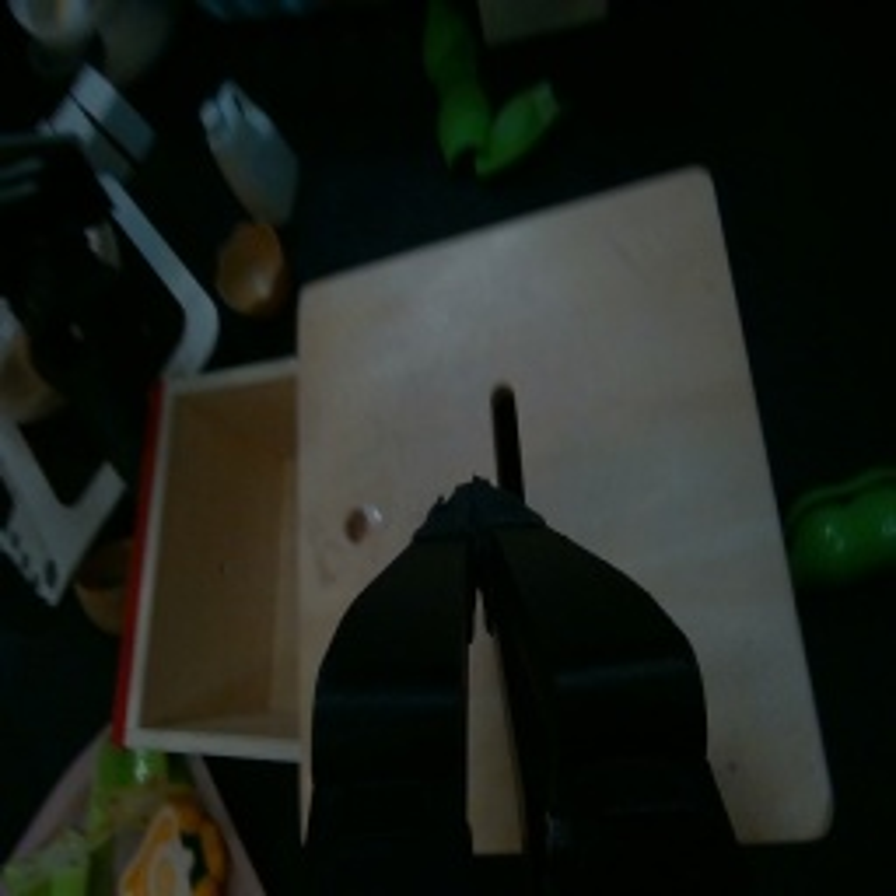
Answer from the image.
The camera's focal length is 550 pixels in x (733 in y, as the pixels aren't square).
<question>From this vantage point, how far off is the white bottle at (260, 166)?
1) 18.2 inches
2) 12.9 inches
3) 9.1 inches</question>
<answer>2) 12.9 inches</answer>
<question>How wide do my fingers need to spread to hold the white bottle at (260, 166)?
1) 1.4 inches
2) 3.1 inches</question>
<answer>1) 1.4 inches</answer>
